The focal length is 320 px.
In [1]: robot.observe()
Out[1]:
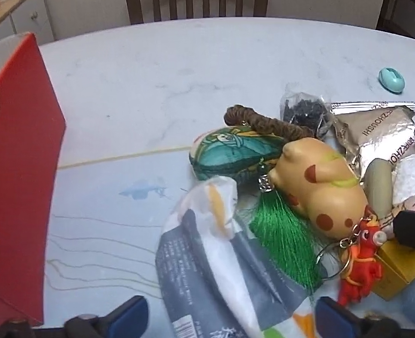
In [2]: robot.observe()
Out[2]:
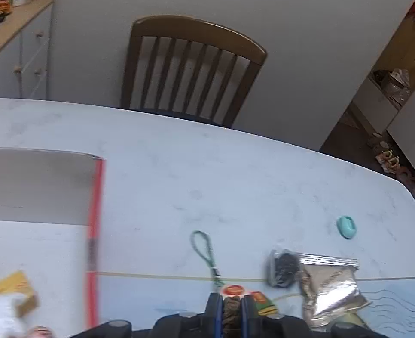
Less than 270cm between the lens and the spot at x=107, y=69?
Yes

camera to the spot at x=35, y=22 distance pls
78.1cm

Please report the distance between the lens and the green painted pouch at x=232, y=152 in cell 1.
19.8cm

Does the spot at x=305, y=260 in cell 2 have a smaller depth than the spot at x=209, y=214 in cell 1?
No

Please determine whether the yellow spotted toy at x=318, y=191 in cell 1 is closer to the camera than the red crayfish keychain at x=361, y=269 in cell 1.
No

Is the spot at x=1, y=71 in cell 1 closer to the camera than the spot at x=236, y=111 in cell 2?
Yes

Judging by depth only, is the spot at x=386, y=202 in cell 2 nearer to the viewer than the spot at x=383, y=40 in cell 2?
Yes

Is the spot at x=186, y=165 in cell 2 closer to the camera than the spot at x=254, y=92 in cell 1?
No

